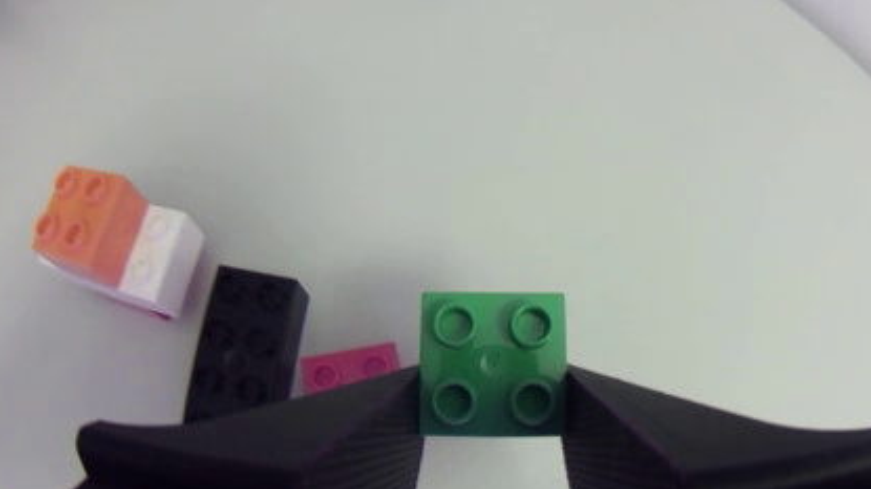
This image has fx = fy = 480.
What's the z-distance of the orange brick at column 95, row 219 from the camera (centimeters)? 10.4 cm
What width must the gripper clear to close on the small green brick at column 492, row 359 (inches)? 1.2 in
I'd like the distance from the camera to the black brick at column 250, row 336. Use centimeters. 13.6 cm
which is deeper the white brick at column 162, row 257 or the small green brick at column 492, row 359 the white brick
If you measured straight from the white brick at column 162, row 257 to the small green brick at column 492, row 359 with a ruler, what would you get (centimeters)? 10.9 cm
